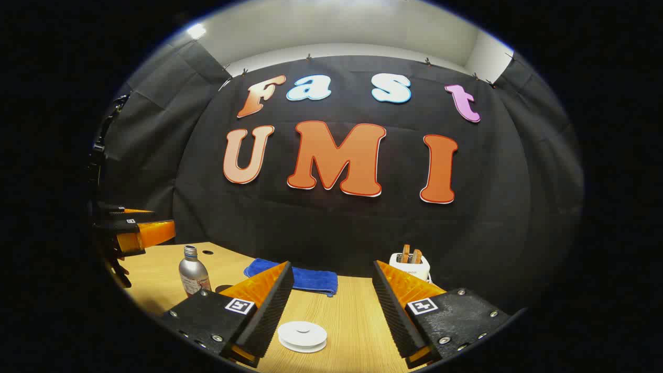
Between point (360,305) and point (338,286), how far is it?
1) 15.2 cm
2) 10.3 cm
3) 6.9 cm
1)
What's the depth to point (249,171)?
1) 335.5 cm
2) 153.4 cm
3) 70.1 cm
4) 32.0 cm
3)
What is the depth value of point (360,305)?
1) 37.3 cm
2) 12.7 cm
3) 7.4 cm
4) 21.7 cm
1)
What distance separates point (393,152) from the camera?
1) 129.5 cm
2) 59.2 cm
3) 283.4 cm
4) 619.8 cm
2)
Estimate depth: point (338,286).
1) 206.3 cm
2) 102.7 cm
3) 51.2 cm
3)
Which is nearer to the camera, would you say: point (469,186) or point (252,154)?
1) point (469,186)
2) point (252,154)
1)
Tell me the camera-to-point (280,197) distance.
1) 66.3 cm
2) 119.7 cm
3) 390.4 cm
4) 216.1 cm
1)
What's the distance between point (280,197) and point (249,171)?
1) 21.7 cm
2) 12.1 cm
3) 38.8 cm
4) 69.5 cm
1)
